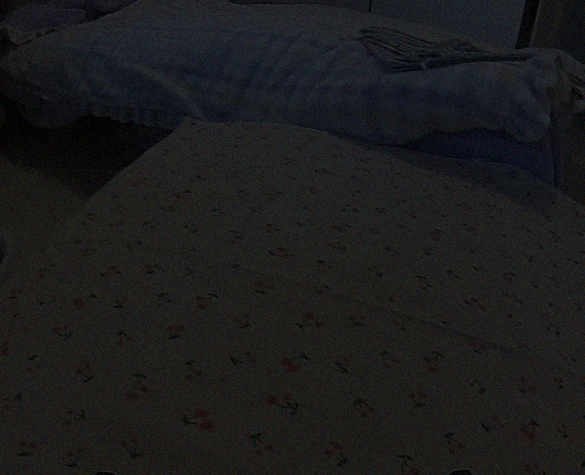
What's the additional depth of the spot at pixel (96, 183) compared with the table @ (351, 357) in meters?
0.850 m
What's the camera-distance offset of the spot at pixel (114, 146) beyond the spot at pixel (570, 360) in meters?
1.040 m
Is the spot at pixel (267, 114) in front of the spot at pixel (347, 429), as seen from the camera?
no
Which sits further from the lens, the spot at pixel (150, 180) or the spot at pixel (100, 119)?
the spot at pixel (100, 119)
